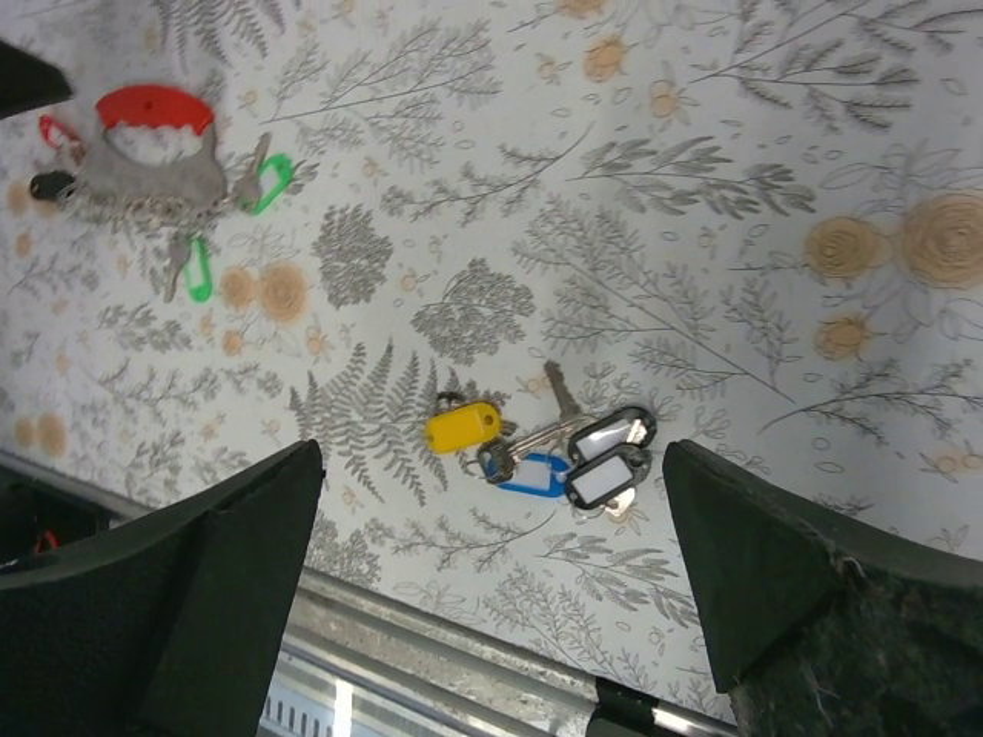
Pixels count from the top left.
1. If objects were handed over in order from the top of the image to the bottom, which of the bare silver key near (x=178, y=249) or the red curved clip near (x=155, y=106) would be handed over first?
[A] the bare silver key
[B] the red curved clip
B
2. From the camera's view, which way should the yellow-tagged key near (x=469, y=426) be slid if it is meant to get closer to the red curved clip sideways: right or left?
[A] left
[B] right
A
3. If I flick the red curved clip sideways toward whichever left-or-right border of the image is closest, does it go left or right?
[A] right
[B] left
B
4. Pushing the bare silver key near (x=178, y=249) from its left side in the image, would it travel toward the middle or the edge of the photo?
[A] the edge
[B] the middle
B
5. In a mirrored copy of this image, which would be further left, the bare silver key near (x=178, y=249) or the yellow-tagged key near (x=469, y=426)?
[A] the bare silver key
[B] the yellow-tagged key
B
6. A curtain is raised over the photo from its bottom edge. Which of the yellow-tagged key near (x=469, y=426) or the red curved clip gets covered first?
[A] the yellow-tagged key
[B] the red curved clip
A
